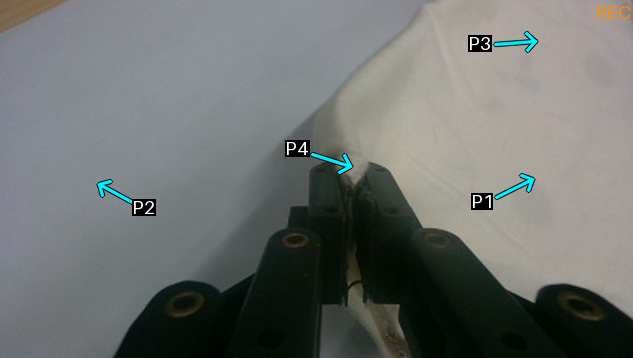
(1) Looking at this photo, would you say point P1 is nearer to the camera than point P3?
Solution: yes
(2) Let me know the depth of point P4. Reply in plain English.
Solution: Measured from the camera, point P4 is 11.1 cm away.
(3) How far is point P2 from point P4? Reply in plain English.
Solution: As the crow flies, point P2 to point P4 is 10.9 cm.
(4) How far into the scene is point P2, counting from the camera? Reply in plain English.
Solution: Point P2 is at a depth of 13.8 cm.
